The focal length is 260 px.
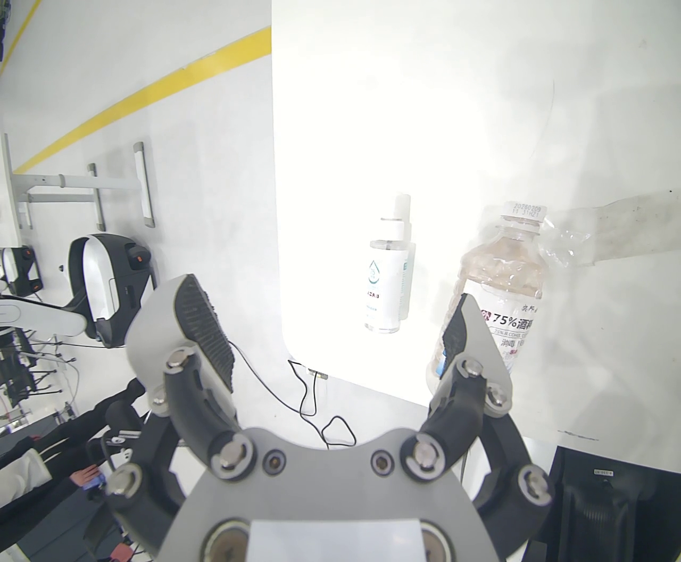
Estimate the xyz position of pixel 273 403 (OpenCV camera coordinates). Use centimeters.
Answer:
(-31.7, 64.4, 136.2)

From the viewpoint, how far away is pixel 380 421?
109.0cm

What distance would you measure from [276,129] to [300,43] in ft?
0.302

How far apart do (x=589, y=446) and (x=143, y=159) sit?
2.017 metres

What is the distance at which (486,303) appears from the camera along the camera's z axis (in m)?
0.191

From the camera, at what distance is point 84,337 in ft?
8.541

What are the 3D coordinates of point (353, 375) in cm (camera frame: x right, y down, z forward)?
(2.9, 12.3, 34.1)

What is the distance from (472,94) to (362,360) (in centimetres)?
30.0

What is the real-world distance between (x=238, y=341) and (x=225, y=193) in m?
0.768

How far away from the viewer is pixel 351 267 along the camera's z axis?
0.306 m

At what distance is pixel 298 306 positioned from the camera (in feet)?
1.173

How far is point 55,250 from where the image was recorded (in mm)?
2434

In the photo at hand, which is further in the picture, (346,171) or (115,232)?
(115,232)

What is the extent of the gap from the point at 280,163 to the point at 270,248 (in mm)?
862

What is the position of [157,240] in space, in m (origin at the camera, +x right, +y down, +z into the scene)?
(-1.072, -0.264, 1.532)

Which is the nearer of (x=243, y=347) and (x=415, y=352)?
(x=415, y=352)

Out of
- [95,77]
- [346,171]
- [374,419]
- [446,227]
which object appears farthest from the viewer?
[95,77]

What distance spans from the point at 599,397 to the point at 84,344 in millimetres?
3891

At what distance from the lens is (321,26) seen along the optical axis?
0.836ft

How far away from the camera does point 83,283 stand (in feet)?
4.913

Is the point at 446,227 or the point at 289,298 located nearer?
the point at 446,227

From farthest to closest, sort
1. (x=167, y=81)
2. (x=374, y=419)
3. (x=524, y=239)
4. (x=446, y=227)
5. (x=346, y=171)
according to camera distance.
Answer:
(x=167, y=81) → (x=374, y=419) → (x=346, y=171) → (x=446, y=227) → (x=524, y=239)

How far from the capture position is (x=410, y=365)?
0.300 m
